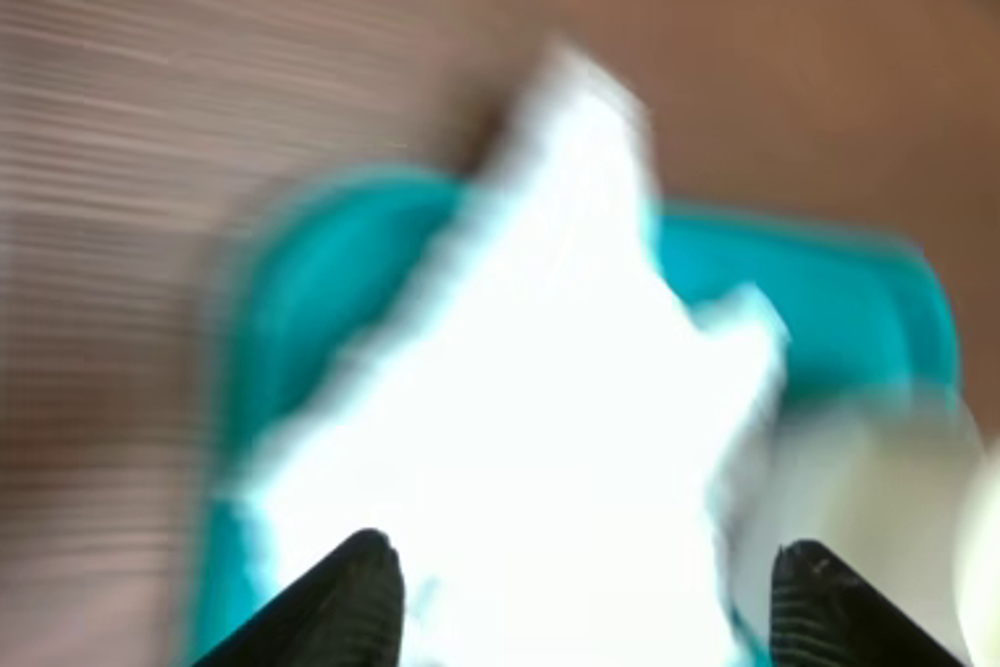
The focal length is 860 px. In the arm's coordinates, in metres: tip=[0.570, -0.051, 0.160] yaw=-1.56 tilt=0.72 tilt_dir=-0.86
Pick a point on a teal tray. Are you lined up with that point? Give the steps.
Teal tray: at (846, 282)
Spot straight below the gripper: (255, 387)
Gap right in the picture: about 0.234 m
Gap up in the picture: about 0.026 m
Picture right, in the arm's axes = (cos(yaw), sin(yaw)) = (cos(-1.56), sin(-1.56)) = (0.011, -1.000)
Picture up, in the arm's axes = (-sin(yaw), cos(yaw)) = (1.000, 0.011)
Move = gap right * picture right + gap up * picture up = 0.234 * (0.011, -1.000) + 0.026 * (1.000, 0.011) = (0.029, -0.234) m
New position = tip + move = (0.570, -0.051) + (0.029, -0.234) = (0.599, -0.285) m
Length of the move = sqrt(0.029^2 + (-0.234)^2) = 0.236 m
Lined up (within 0.02 m)? 0.236 >= 0.02, so no
